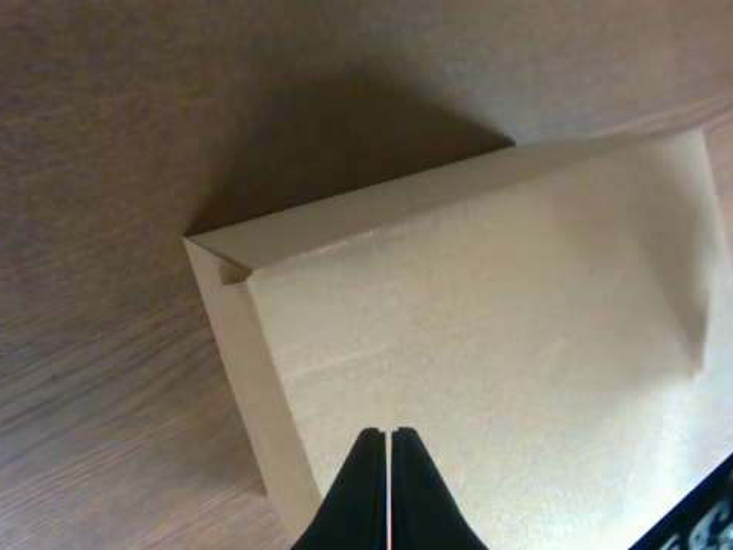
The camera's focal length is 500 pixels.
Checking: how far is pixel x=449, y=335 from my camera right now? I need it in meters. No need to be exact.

approx. 0.15 m

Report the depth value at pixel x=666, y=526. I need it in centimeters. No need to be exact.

approx. 42 cm

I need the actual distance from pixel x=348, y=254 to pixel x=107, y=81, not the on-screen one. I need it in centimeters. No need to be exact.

approx. 12 cm

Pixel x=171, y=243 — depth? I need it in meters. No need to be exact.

approx. 0.20 m

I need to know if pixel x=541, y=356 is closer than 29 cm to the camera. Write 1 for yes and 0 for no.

1

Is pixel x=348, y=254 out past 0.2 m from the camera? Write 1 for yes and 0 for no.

0

